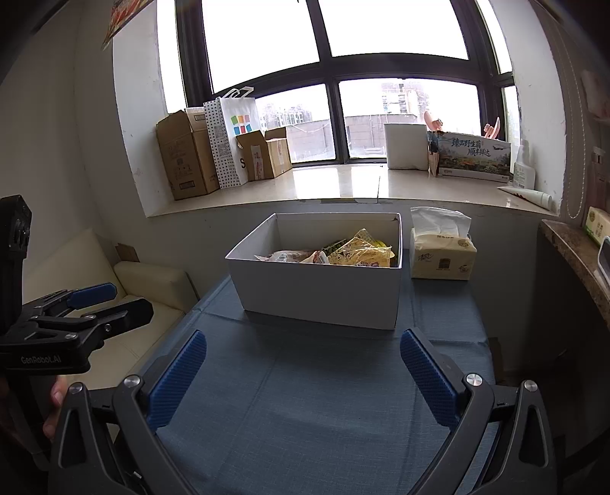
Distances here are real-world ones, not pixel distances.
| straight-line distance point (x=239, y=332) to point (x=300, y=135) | 98.5 centimeters |
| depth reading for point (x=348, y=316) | 36.3 centimeters |
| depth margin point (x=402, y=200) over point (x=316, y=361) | 16.9 centimeters |
